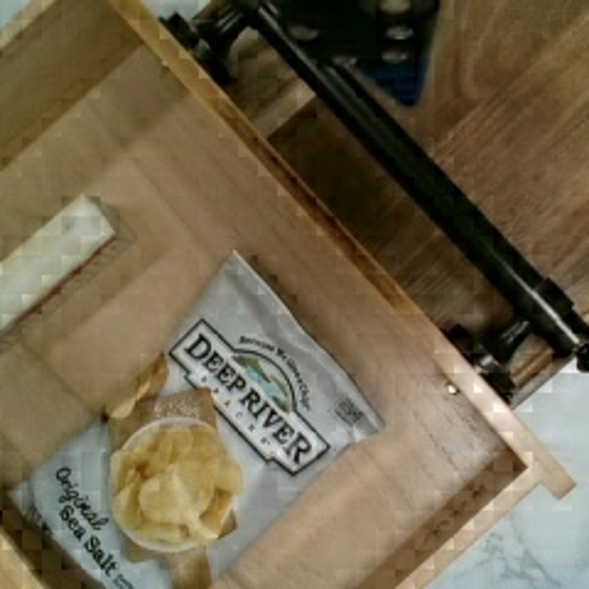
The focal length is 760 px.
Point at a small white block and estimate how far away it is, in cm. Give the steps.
Position in the image: (23, 278)
Edges: (6, 259), (40, 298)
Apparent size = sqrt((40 - 6)^2 + (298 - 259)^2) = 52 px
True size ≈ 2.9 cm
Distance from the camera = focal length * true size / apparent size = 760 * 2.9 / 52 = 42.4 cm
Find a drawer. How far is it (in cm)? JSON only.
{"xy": [361, 369], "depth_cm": 43.7}
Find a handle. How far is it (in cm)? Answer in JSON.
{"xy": [423, 185], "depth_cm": 38.6}
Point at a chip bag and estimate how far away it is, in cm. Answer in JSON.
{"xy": [202, 452], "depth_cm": 40.4}
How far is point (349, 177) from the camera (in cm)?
46.2
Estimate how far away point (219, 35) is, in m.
0.40
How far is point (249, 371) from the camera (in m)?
0.41
